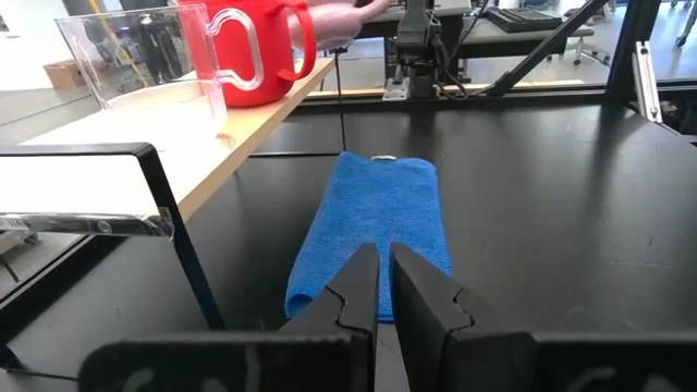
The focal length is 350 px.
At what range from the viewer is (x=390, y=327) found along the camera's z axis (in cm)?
27.3

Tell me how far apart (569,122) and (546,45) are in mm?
184

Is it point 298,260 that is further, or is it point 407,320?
point 298,260

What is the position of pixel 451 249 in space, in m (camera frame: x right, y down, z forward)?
(0.098, 0.049, 0.344)

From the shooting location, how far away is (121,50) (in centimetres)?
16.9

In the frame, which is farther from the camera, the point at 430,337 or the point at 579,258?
the point at 579,258

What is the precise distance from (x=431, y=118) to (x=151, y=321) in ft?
1.80

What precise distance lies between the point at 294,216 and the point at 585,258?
30.3 centimetres

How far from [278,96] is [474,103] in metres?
0.50

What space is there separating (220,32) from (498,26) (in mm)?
1168

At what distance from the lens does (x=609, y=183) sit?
415 mm

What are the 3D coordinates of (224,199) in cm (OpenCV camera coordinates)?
(-17.1, 0.0, 47.6)

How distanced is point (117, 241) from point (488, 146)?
0.52m

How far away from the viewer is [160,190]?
160 mm

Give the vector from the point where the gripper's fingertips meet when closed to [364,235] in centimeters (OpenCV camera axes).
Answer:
(0.4, 1.8, 25.8)

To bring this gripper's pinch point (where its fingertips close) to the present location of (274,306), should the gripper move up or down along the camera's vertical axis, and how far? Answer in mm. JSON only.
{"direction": "down", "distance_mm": 74}

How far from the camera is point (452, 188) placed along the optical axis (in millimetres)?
442

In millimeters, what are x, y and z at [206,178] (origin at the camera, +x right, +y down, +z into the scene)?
(-82, -12, 200)

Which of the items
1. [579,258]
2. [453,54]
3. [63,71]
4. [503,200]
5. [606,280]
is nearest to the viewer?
[606,280]

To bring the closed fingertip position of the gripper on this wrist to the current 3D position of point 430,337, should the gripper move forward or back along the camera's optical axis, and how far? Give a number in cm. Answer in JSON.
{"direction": "back", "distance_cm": 4.2}

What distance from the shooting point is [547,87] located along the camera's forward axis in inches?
29.02

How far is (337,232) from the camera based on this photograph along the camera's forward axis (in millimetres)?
375

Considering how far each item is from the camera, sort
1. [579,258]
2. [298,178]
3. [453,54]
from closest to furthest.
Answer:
1. [579,258]
2. [298,178]
3. [453,54]

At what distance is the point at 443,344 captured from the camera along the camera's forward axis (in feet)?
0.20

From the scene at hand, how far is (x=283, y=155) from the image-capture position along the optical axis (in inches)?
22.95

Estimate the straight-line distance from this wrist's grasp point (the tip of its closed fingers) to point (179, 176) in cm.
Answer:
14.4

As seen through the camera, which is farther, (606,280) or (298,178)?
(298,178)
